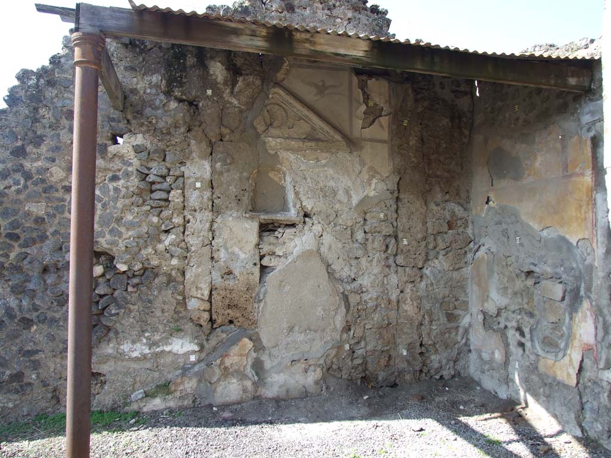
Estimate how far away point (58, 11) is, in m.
3.627
